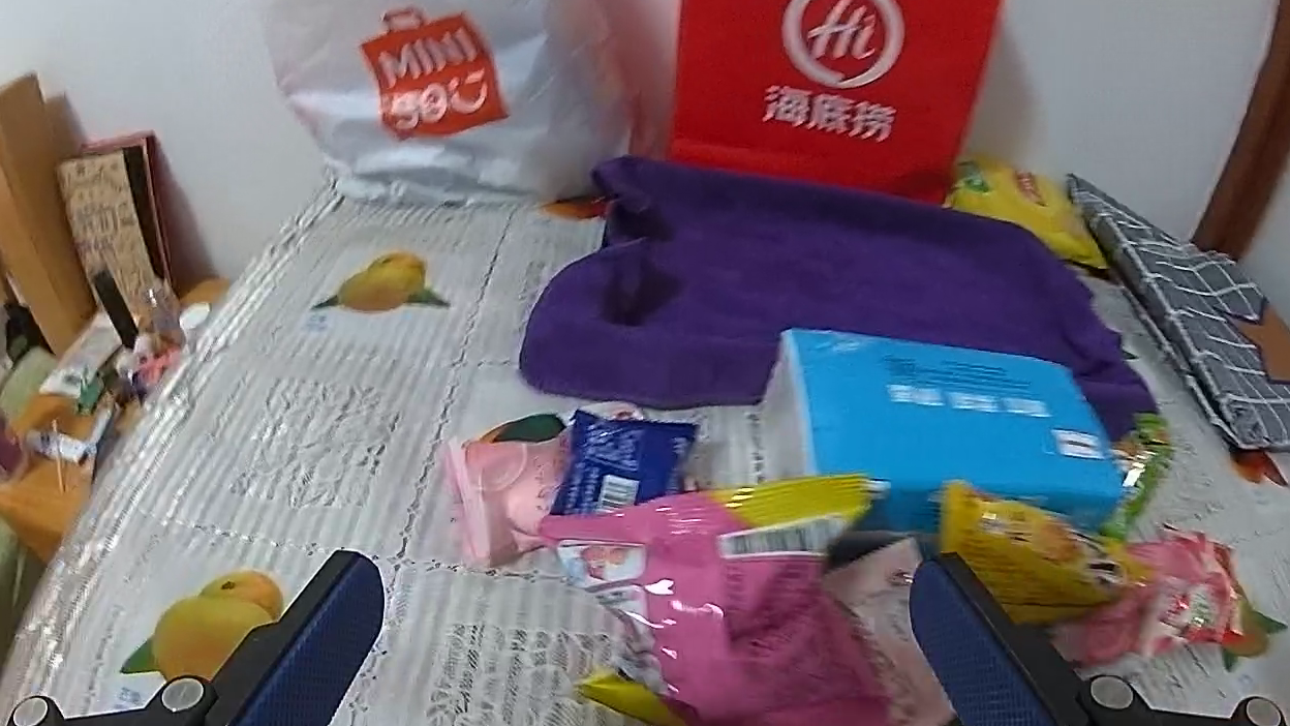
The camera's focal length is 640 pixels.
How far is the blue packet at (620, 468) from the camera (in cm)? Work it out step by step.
Actual span ≈ 4.5 cm
Opposite edges: (567, 462), (683, 476)
Span in the image = √((683 − 567)² + (476 − 462)²) = 117 px
Distance = focal length × actual span / span in the image = 640 × 4.5 / 117 = 24.6 cm
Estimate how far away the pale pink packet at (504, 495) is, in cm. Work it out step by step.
Actual span ≈ 4.2 cm
Opposite edges: (454, 507), (560, 483)
Span in the image = √((560 − 454)² + (507 − 483)²) = 109 px
Distance = focal length × actual span / span in the image = 640 × 4.2 / 109 = 24.7 cm
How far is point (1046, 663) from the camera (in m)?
0.069
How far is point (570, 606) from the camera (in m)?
0.226
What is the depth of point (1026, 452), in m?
0.224
